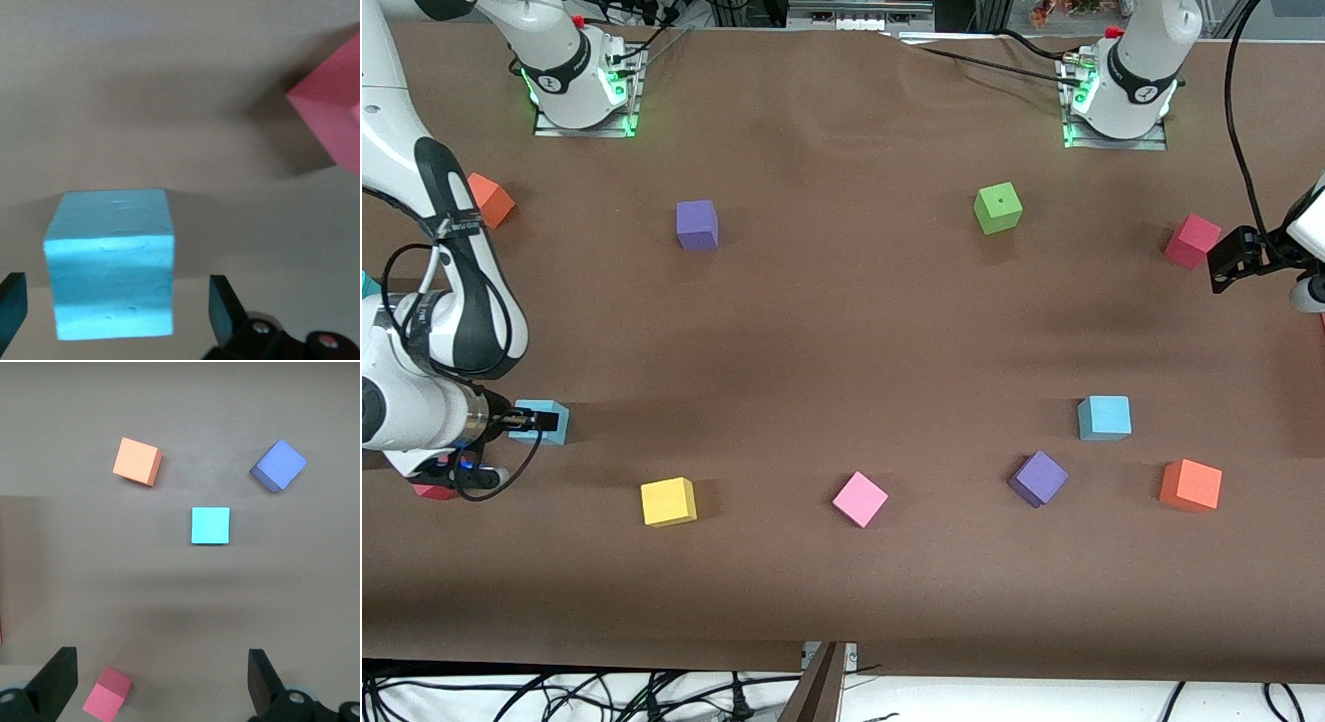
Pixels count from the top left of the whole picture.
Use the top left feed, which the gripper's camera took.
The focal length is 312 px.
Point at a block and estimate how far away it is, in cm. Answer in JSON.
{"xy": [111, 263], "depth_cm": 14.7}
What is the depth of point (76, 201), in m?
0.184
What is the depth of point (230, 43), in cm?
17.2
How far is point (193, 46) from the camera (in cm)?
17.2
